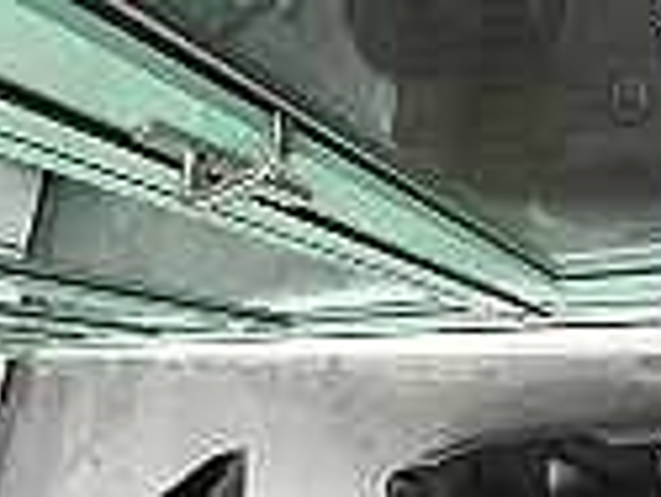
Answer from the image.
front-most of the surface at (309, 346), the surface at (573, 367): surface at (573, 367)
the surface at (441, 430) depth value (cm): 128
the surface at (462, 457) or the surface at (129, 118) farther away: surface at (462, 457)
camera-to-surface at (129, 150) distance (cm): 42
range to the surface at (367, 261) (cm): 74
Distance (the surface at (129, 118), the surface at (129, 150)) (cm): 4
